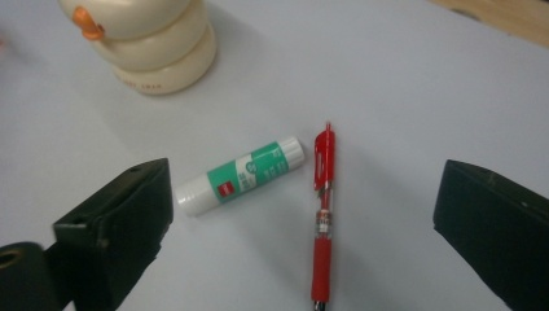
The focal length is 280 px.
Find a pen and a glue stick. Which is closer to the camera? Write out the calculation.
Pen: pixel (325, 141), depth ~ 22.5 cm
Glue stick: pixel (250, 171), depth ~ 20.2 cm
Depths: 20.2 < 22.5
Closer to the camera: glue stick
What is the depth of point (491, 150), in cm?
21.7
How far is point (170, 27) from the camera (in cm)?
21.5
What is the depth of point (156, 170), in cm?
8.0
